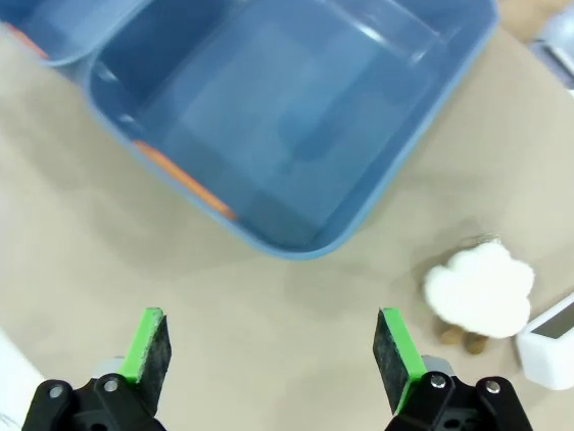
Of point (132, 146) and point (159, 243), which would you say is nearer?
point (132, 146)

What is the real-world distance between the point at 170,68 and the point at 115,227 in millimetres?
143

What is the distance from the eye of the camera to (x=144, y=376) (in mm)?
99

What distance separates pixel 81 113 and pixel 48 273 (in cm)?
14.9

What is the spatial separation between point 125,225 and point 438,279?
25.7 cm

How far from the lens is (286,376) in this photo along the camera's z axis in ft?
0.916

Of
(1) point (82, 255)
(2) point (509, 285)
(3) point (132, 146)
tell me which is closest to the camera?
(3) point (132, 146)

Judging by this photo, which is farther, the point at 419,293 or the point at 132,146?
the point at 419,293

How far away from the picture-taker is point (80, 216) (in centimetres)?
29.0

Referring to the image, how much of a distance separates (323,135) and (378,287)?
13.3 cm

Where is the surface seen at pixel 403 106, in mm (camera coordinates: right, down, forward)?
(103, -97, 307)

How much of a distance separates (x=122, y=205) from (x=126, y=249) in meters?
0.037

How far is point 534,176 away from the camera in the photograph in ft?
1.019

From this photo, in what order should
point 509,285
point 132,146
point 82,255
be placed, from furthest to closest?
point 82,255, point 509,285, point 132,146

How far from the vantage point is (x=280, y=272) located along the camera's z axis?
290mm

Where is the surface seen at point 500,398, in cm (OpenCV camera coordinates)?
(6.0, 5.2, 8.2)

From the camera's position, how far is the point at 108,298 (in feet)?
0.925

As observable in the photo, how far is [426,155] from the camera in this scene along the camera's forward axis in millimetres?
308

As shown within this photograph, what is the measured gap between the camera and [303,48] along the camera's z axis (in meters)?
0.311

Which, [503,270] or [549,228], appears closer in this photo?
[503,270]

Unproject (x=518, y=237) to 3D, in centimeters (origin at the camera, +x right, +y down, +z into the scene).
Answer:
(21.8, 2.0, 30.1)

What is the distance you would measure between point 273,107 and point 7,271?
0.966ft

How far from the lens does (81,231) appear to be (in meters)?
0.288
